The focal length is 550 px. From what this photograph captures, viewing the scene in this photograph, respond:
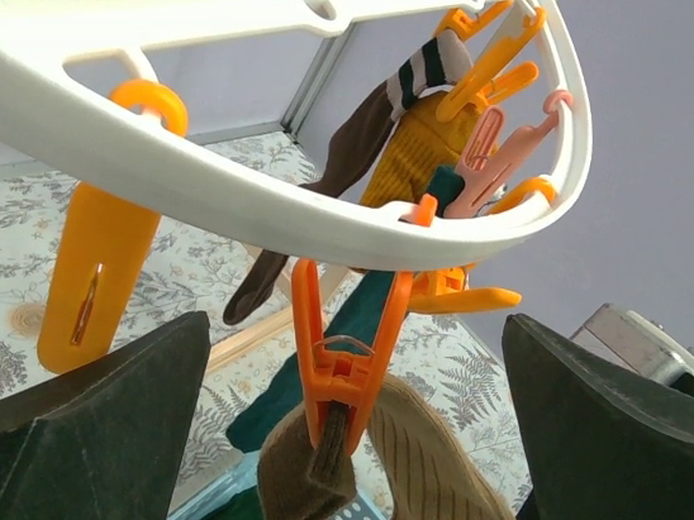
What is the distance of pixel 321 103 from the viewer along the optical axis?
3.117ft

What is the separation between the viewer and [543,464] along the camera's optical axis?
0.12 metres

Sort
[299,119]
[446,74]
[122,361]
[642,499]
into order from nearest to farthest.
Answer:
[642,499]
[122,361]
[446,74]
[299,119]

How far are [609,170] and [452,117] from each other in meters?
0.49

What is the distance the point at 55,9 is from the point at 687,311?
78.7 centimetres

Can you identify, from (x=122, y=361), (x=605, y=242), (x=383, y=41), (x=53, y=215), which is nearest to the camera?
(x=122, y=361)

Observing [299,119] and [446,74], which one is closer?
[446,74]

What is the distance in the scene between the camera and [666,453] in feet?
0.23

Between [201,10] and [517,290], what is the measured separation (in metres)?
0.78

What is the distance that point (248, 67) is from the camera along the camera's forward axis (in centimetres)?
80.3

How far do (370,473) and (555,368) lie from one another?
0.53 meters

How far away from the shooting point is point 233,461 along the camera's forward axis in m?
0.44

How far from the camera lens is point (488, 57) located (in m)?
0.29

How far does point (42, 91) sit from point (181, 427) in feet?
0.27

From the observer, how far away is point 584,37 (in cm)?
67.2

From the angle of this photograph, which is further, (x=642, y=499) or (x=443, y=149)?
(x=443, y=149)

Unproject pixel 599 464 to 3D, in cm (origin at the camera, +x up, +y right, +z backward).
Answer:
(-3.4, 4.2, -9.0)

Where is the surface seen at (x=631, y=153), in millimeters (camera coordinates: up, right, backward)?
(136, 364, -678)

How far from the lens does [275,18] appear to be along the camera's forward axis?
0.12 metres

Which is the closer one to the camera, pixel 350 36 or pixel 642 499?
pixel 642 499

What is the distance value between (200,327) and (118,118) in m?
0.08

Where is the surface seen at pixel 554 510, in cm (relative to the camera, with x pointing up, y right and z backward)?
(-5.2, 4.3, -11.1)

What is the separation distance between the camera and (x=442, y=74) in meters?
0.30
